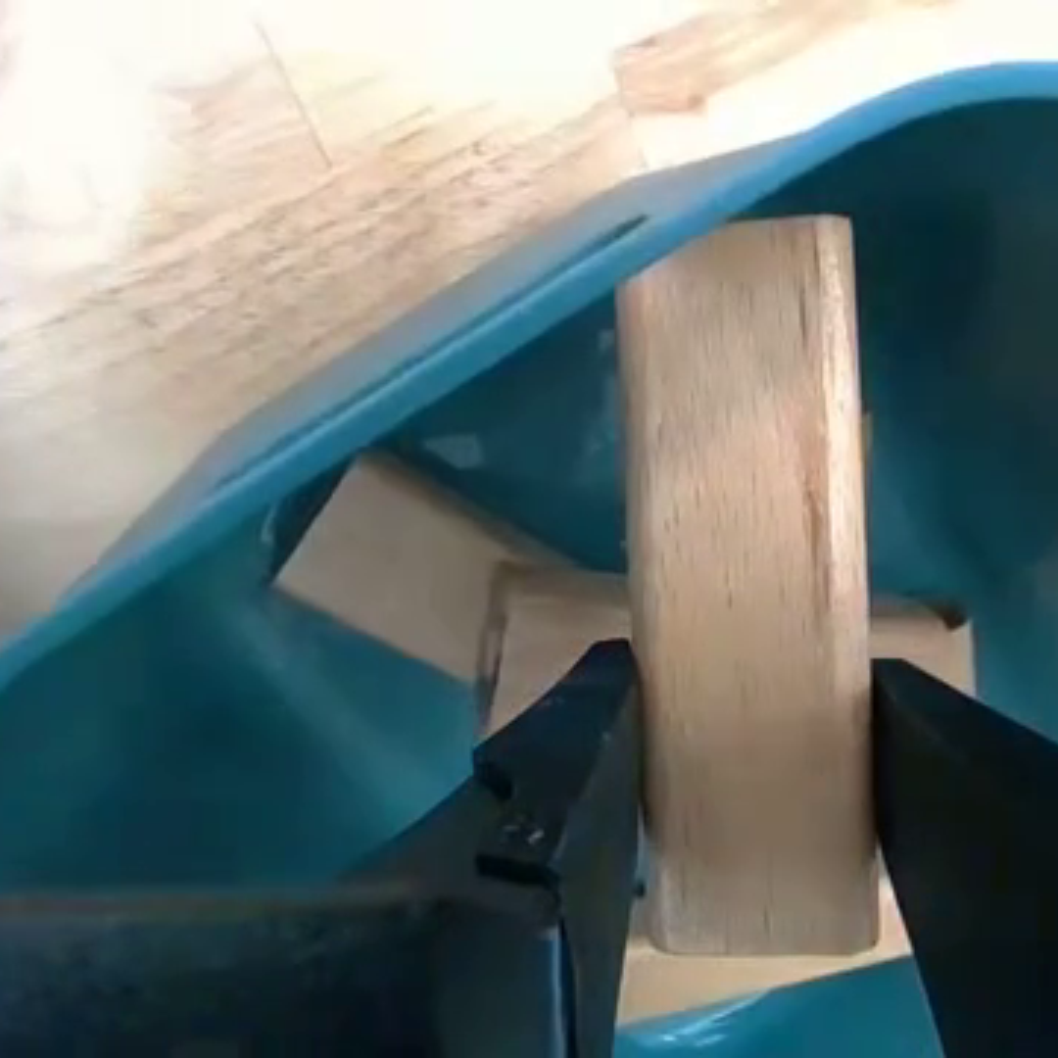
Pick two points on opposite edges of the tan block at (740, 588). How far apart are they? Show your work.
True size ~ 2.4 cm
Edge pixels: (626, 593), (867, 584)
Apparent size = sqrt((867 - 626)**2 + (593 - 584)**2) = 241 px
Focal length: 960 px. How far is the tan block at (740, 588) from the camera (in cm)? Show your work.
Depth = focal length * true size / apparent size = 960 * 2.4 / 241 = 9.6 cm
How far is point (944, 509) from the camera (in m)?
0.168
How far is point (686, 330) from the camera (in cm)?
9.3
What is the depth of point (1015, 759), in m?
0.078
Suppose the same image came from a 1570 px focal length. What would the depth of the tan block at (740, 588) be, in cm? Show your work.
Depth = focal length * true size / apparent size = 1570 * 2.4 / 241 = 15.6 cm
